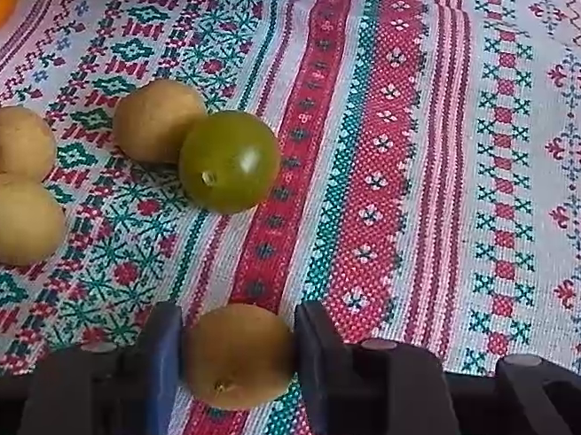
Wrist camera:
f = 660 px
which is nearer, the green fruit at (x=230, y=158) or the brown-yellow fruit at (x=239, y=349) brown-yellow fruit
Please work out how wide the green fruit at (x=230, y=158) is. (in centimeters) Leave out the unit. 2.7
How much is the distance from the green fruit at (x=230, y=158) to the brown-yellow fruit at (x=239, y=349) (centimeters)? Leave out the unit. 6.4
